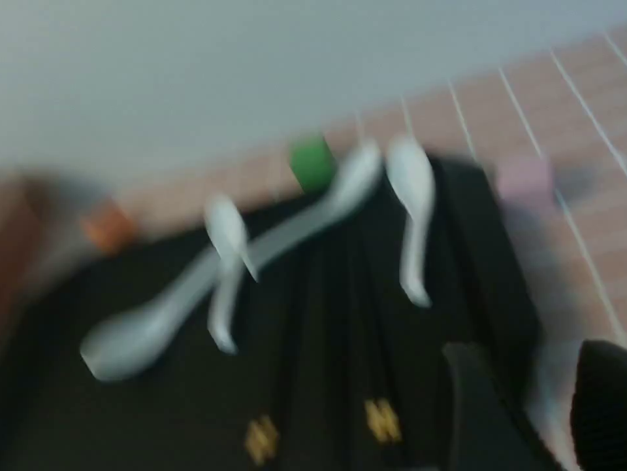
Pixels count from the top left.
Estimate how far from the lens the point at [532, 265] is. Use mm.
395 mm
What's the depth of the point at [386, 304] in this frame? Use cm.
40.4 cm
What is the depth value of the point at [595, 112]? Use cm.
47.0 cm
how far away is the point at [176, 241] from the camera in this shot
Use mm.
517 mm
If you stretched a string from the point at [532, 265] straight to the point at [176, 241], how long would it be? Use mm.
290 mm
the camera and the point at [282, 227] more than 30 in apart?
Nope
